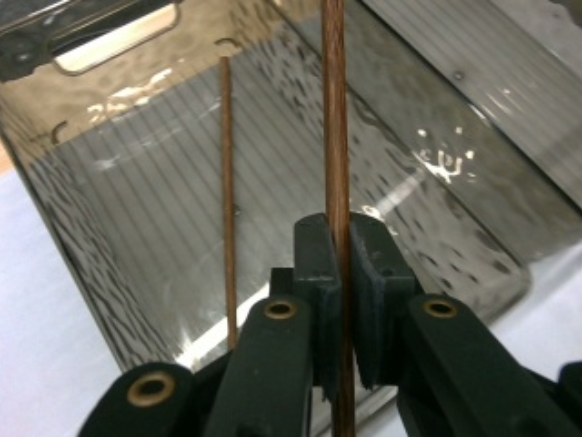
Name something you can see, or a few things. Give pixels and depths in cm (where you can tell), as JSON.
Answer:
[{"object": "smoky bin", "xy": [477, 121], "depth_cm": 19.0}, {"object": "brown chopstick", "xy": [335, 110]}]

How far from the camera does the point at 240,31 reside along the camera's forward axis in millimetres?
286

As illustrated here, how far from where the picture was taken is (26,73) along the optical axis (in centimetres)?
23.9

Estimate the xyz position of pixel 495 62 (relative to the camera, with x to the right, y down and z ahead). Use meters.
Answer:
(0.155, -0.118, 0.291)

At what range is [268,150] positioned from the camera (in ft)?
0.88

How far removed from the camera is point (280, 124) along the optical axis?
0.899 feet

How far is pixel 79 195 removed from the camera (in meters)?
0.25

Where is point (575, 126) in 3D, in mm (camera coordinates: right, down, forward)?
(201, -65, 270)

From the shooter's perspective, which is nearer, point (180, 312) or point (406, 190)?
point (406, 190)

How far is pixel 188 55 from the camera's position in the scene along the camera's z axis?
0.29 m

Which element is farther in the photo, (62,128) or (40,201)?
(62,128)

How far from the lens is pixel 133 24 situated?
254 mm

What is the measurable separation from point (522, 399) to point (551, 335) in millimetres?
214

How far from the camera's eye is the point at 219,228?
0.25m

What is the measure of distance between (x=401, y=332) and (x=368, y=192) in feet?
0.58

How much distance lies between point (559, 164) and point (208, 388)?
0.929 ft

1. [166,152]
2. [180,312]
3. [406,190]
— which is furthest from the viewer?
[166,152]

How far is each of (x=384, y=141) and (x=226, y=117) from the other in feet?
0.41
